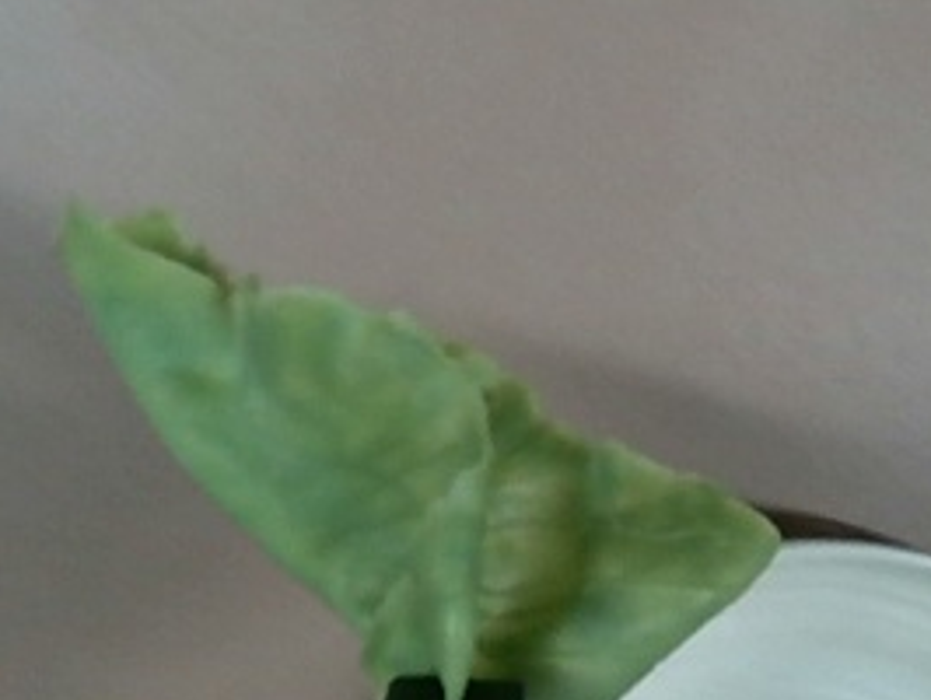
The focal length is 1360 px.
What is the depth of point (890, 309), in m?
0.32
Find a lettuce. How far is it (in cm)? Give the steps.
Pixel: (502, 544)
Edges: (108, 222), (652, 667)
Apparent span = sqrt((652 - 108)^2 + (667 - 222)^2) = 703 px
Real span ≈ 8.7 cm
Depth = focal length * real span / apparent span = 1360 * 8.7 / 703 = 16.8 cm
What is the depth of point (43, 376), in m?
0.30
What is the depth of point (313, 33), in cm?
30.5
